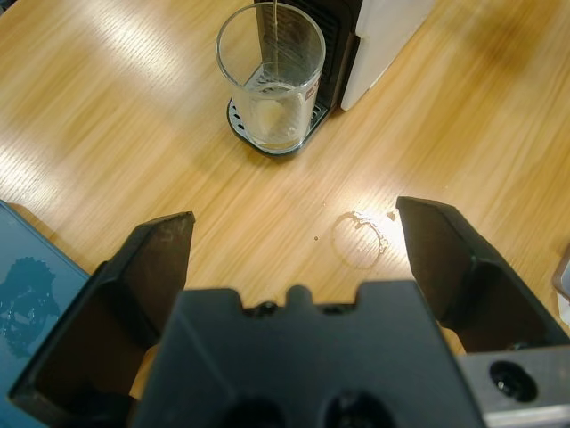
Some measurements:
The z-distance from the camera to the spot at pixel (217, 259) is 10 in.
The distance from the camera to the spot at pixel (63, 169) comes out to 11 in.
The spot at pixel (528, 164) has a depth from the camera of 11 in.
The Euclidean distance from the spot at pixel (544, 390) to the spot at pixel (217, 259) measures 10 in.
